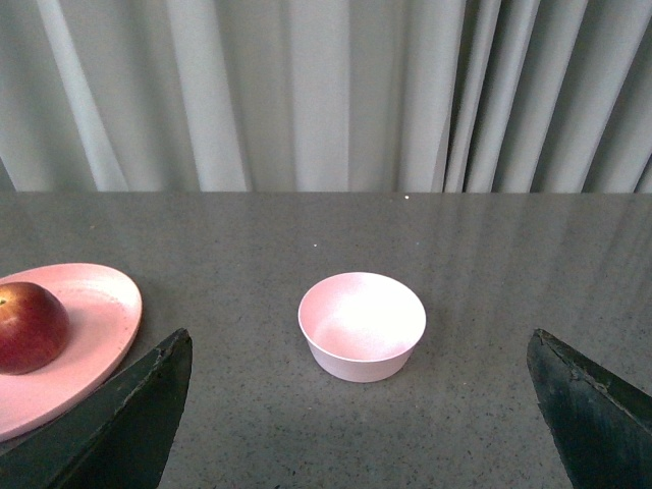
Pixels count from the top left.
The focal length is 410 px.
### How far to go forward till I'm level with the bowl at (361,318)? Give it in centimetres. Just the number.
26.9

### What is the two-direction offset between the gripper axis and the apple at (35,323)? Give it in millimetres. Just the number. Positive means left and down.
[269, 168]

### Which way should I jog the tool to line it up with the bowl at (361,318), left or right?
right

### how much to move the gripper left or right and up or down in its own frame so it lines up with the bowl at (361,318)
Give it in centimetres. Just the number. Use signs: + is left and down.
[-2.9, 21.6]

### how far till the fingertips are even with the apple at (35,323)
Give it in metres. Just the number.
0.201

